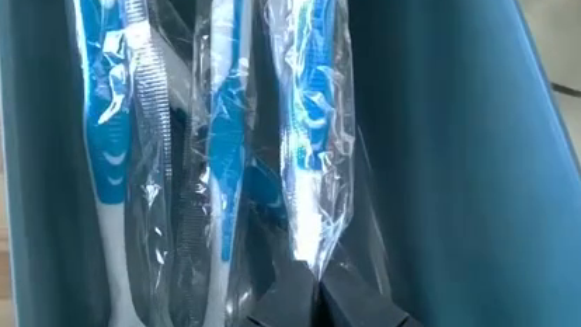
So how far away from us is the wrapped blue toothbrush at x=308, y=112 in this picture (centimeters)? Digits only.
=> 11.9
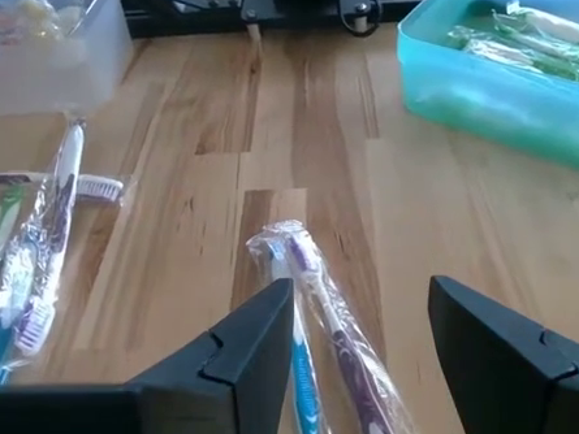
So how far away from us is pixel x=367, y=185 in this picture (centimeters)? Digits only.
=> 29.6
